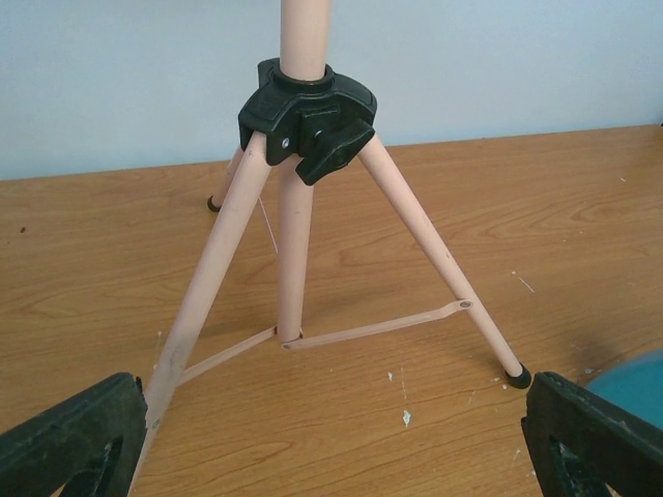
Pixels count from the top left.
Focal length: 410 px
the point at (531,199) depth value: 55.7 cm
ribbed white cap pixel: no ribbed white cap visible
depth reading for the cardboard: no cardboard visible
black hub (x, y): (308,119)
